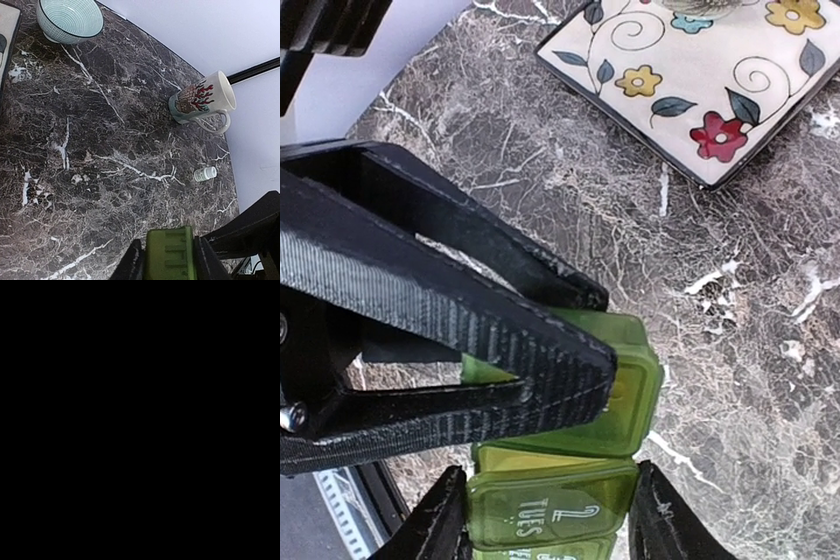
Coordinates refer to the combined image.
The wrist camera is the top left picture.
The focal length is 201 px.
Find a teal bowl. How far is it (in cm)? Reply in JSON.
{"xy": [70, 19], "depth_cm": 25.9}
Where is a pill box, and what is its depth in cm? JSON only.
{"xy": [168, 256], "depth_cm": 8.2}
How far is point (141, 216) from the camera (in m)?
0.31
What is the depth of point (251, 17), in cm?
48.5
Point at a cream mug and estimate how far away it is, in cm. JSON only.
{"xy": [205, 100], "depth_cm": 40.6}
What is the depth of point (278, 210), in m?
0.11
